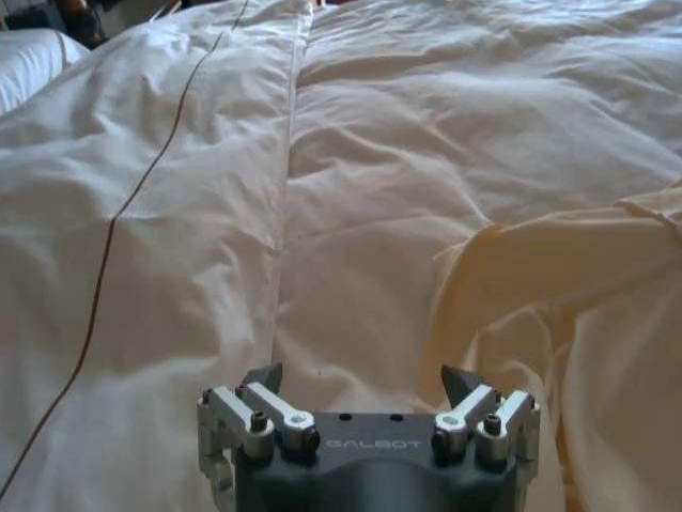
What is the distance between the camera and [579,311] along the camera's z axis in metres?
0.335

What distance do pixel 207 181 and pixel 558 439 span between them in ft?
1.329

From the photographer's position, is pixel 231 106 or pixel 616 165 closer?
pixel 616 165

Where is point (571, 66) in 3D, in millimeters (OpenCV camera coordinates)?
(449, -276, 668)

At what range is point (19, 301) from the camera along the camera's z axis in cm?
34.0

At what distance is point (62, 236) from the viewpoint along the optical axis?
372 millimetres

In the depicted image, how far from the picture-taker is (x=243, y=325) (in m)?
0.326

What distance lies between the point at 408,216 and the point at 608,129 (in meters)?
0.341

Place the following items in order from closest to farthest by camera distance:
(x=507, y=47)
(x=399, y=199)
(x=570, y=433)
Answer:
(x=570, y=433) → (x=399, y=199) → (x=507, y=47)

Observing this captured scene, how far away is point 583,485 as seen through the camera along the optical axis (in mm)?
241

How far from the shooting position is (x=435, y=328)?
0.336 m

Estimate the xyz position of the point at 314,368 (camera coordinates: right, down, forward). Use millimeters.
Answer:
(-25, 80, 330)

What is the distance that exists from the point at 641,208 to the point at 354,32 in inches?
29.56

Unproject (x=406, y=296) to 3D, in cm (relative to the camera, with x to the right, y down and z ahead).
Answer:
(6.9, 3.2, 36.1)

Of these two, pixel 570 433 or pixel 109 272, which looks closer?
pixel 570 433

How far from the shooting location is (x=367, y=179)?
47.6 centimetres

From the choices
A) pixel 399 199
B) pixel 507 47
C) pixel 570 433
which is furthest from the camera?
pixel 507 47

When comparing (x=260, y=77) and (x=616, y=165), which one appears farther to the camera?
(x=260, y=77)

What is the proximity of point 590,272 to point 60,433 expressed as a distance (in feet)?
1.569

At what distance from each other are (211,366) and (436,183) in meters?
0.325

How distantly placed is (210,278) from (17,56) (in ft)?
3.002

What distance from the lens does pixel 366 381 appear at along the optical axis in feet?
1.049

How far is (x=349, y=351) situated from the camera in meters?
0.336
